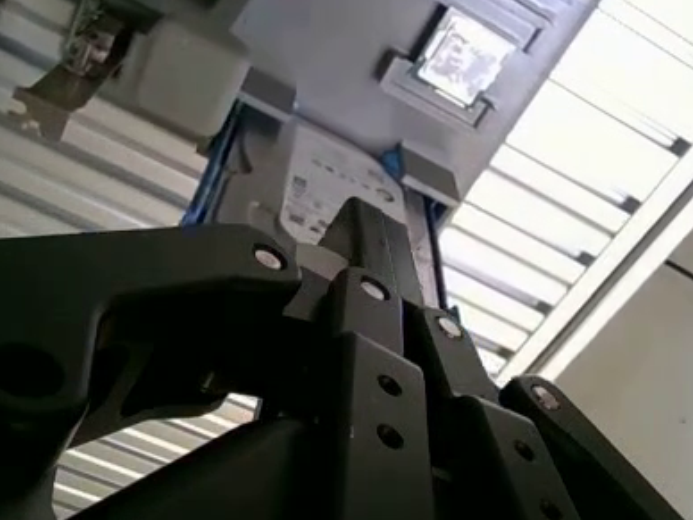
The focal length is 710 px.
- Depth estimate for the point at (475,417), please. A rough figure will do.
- Approximately 10 centimeters.
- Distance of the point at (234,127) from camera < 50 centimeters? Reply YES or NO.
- YES.
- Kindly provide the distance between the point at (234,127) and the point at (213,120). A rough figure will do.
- Approximately 9 centimeters.
